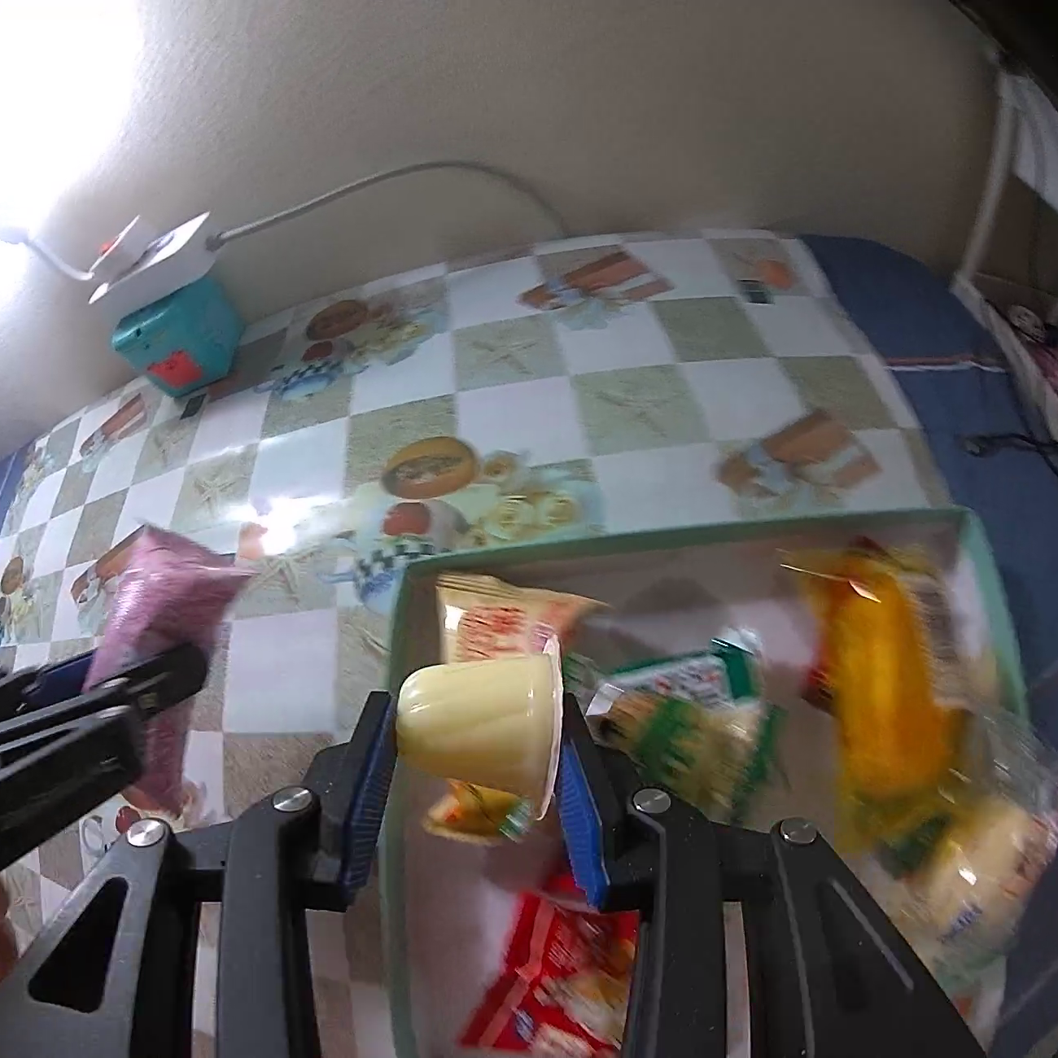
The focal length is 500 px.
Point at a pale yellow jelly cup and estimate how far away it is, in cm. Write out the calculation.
Location: (482, 717)
Edges: (475, 784), (481, 660)
Span in pixels = √((481 − 475)² + (784 − 660)²) = 124 px
Actual span ≈ 3.0 cm
Depth = focal length × actual span ÷ span in pixels = 500 × 3.0 ÷ 124 = 12.1 cm
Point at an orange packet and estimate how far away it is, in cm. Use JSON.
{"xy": [880, 676], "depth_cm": 11.8}
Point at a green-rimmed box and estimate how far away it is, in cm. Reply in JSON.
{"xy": [685, 534], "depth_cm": 19.0}
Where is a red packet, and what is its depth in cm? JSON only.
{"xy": [563, 969], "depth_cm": 12.1}
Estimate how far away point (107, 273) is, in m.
0.242
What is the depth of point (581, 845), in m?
0.076
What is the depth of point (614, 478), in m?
0.236
